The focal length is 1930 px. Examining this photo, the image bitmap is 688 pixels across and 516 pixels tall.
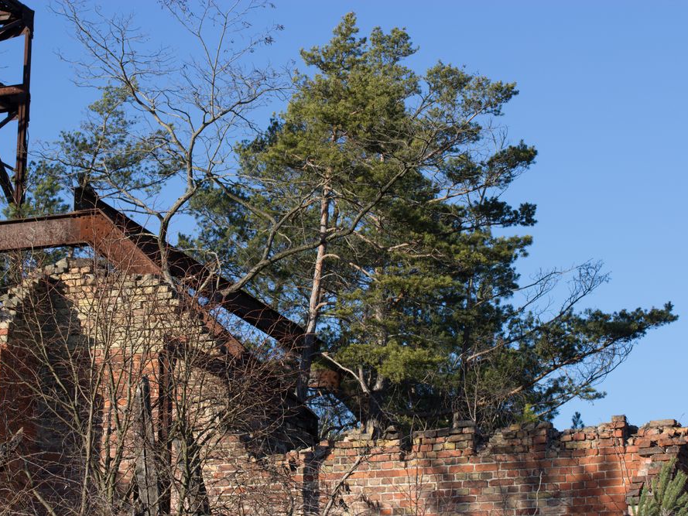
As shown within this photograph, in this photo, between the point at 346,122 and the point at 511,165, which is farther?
the point at 511,165

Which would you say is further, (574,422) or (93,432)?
(574,422)

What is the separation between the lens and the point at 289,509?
66.8 feet

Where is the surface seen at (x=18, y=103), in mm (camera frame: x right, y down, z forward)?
(-5813, -2762, 34457)

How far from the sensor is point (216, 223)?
4452 cm

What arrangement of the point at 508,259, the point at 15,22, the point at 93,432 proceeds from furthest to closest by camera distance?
1. the point at 508,259
2. the point at 15,22
3. the point at 93,432

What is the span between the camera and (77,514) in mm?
17363

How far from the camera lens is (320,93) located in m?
37.8

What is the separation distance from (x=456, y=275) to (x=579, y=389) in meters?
3.50

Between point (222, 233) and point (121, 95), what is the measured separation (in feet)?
48.8

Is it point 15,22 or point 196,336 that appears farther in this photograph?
point 15,22

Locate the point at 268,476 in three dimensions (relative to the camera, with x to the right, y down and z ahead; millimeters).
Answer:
(-817, 2384, 21003)

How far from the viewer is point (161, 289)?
2443cm

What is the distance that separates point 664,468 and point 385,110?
17.0m

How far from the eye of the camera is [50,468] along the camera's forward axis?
2337 centimetres

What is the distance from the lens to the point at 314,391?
40.2 metres

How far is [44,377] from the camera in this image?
80.0ft

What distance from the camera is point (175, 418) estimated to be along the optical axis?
62.7 ft

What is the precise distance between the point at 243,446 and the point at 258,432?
8.58 feet

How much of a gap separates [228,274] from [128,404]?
23.5 metres

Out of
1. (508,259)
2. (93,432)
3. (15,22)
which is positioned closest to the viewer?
(93,432)

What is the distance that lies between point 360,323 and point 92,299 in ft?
47.4

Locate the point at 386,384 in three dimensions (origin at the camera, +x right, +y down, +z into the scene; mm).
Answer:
(822, 2452, 37256)
